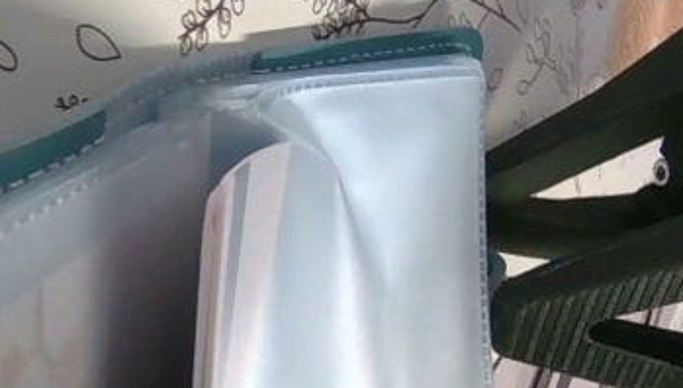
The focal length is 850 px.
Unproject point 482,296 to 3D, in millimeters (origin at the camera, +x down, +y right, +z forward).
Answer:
(18, 23, 151)

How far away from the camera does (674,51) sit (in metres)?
0.176

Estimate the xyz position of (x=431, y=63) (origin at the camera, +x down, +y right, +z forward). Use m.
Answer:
(-0.020, 0.013, 0.138)

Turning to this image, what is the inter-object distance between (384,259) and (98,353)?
0.060 m

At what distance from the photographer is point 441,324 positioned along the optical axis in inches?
5.77

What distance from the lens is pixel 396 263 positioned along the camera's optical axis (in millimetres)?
140

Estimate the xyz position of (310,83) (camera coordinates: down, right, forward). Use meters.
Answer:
(-0.015, -0.005, 0.122)

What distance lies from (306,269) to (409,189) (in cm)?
2.3

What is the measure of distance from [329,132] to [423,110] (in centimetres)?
1.8

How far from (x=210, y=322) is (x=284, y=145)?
2.8 centimetres

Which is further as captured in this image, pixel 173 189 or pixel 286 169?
pixel 286 169

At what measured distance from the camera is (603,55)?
24.4cm

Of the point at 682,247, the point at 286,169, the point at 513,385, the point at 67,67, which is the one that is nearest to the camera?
the point at 67,67

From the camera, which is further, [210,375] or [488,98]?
[488,98]

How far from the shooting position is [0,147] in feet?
0.279

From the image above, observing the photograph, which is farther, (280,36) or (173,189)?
(280,36)

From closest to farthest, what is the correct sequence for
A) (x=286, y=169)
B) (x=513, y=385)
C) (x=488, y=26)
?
(x=286, y=169) < (x=488, y=26) < (x=513, y=385)

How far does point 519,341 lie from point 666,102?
0.175ft

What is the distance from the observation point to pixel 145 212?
94mm

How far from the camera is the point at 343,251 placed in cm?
12.9

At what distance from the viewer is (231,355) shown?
114 millimetres

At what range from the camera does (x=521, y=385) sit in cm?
25.0
